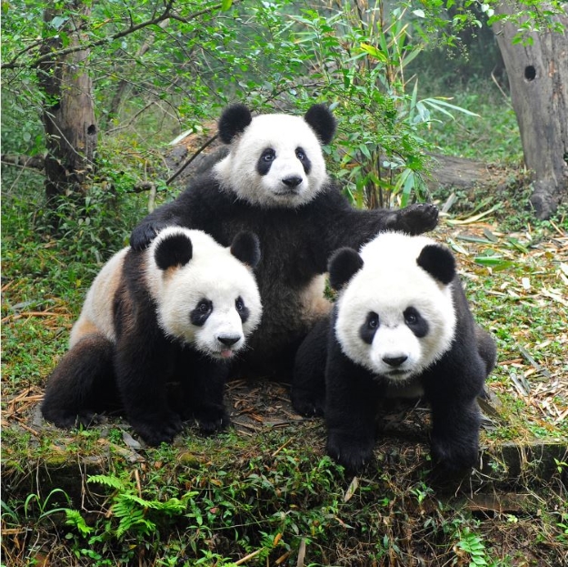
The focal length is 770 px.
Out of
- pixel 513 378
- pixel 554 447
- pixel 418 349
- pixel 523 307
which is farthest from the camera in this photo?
pixel 523 307

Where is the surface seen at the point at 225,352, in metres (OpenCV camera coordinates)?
(-0.31, 0.36, 4.07)

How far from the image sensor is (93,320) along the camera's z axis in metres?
4.89

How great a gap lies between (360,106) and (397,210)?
1.46 metres

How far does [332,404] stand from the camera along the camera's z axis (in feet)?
13.5

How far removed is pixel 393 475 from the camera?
417 centimetres

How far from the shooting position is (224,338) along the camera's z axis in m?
3.95

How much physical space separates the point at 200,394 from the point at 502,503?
184 cm

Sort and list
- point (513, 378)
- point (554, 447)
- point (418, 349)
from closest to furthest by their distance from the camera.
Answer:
point (418, 349), point (554, 447), point (513, 378)

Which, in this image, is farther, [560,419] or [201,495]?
[560,419]

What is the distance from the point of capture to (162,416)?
436 centimetres

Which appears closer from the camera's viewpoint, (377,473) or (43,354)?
(377,473)

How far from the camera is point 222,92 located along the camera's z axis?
6.23m

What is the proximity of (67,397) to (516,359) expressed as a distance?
316 centimetres

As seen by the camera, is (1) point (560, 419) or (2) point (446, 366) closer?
(2) point (446, 366)

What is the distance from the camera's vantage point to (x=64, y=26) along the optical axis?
19.0 ft

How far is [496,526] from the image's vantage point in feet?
14.1

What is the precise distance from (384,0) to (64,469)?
8836mm

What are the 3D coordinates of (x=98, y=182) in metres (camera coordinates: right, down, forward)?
(-1.65, -0.90, 6.86)

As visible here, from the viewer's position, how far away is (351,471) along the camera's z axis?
4.11 meters

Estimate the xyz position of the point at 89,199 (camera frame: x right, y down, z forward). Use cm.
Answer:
(-165, -71, 655)

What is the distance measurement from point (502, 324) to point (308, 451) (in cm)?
254

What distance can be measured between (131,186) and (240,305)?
9.06ft
